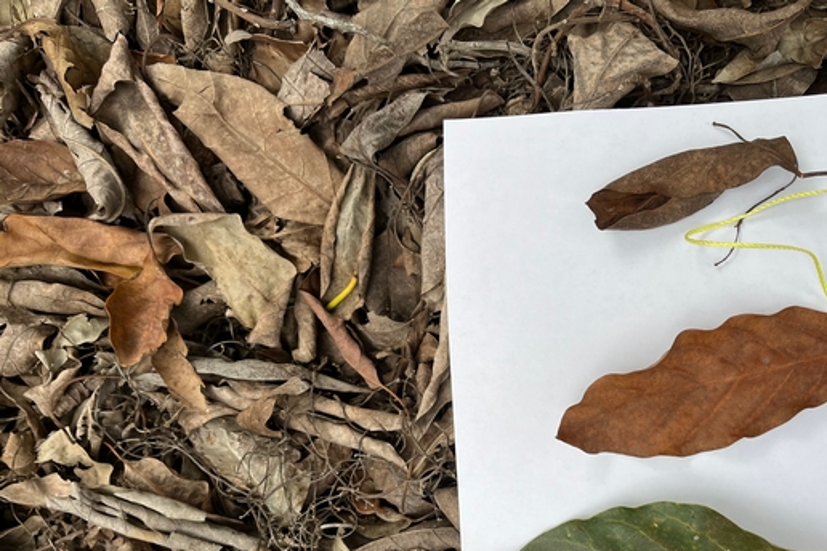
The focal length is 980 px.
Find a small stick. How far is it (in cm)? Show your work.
Location: (755, 205)
Endpoints: (714, 265), (792, 175)
Apparent size = √((792 - 714)² + (265 - 175)²) = 119 px
Physical size ≈ 5.2 cm
Distance from the camera = focal length · physical size / apparent size = 980 · 5.2 / 119 = 42.8 cm
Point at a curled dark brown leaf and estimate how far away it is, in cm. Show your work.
Location: (686, 183)
Endpoints: (593, 215), (790, 146)
Apparent size = √((790 - 593)² + (215 - 146)²) = 209 px
Physical size ≈ 8.8 cm
Distance from the camera = focal length · physical size / apparent size = 980 · 8.8 / 209 = 41.3 cm
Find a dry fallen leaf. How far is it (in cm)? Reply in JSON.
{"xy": [725, 383], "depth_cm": 40.4}
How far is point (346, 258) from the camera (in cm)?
44.7
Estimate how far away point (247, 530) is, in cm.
47.2
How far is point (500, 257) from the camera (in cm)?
43.4
